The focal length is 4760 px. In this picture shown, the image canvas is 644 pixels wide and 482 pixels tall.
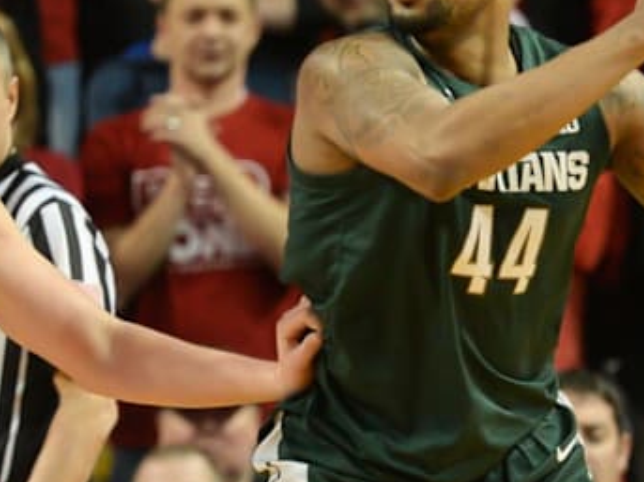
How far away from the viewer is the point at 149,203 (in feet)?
60.3

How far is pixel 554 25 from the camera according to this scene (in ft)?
67.5

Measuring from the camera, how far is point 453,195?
9856 millimetres

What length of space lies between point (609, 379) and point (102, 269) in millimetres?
6081

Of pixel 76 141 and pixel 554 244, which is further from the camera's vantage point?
pixel 76 141

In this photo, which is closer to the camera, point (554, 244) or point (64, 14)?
point (554, 244)

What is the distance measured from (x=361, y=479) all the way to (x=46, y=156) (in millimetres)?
7803

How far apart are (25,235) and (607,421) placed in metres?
4.24

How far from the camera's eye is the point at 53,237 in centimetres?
1248

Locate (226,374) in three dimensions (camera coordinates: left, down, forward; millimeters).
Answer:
(218, 304, 10838)

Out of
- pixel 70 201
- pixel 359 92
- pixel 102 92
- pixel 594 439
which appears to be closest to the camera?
pixel 359 92

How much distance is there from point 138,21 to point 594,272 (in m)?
2.53

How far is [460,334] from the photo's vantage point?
34.3 feet

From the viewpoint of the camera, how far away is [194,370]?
1092 cm

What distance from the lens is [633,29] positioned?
375 inches

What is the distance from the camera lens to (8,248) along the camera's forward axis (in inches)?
436

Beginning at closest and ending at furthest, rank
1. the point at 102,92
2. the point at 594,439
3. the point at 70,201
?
the point at 70,201 < the point at 594,439 < the point at 102,92

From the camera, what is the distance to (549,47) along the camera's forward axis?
11348 millimetres

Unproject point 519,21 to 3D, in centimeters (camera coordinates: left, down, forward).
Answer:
(-81, -90, 1952)

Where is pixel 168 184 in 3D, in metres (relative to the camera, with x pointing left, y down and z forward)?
(0.58, -0.21, 17.98)

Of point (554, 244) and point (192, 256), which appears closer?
point (554, 244)

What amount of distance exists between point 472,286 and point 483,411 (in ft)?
0.91

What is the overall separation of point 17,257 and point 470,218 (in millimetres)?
1202
